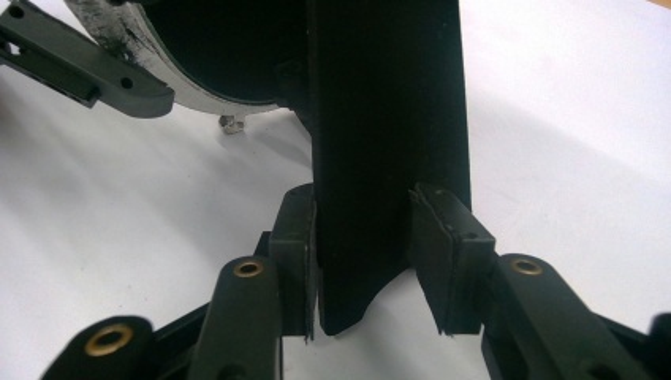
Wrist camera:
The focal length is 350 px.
So how far away from us is the spot at pixel (x=448, y=358) in this picture in m? A rough figure will do. Answer: 0.12 m.
For this image, determine the depth of the black prop leg near (x=388, y=119). Answer in m. A rough figure will do. Answer: 0.09 m.
Which of these two is further from the camera: the spot at pixel (x=57, y=179), the spot at pixel (x=398, y=311)? Answer: The spot at pixel (x=57, y=179).
Need depth of the spot at pixel (x=475, y=317) from the camera. Answer in m. A rough figure will do. Answer: 0.07 m.
Let me know how far beyond the spot at pixel (x=635, y=197) the spot at pixel (x=614, y=45) sits along the viewing direction. Answer in m. A rough figure will do. Answer: 0.07 m.
Checking: how far is the spot at pixel (x=189, y=148) from my camera right now in m? A rough figure will do. Answer: 0.16 m.
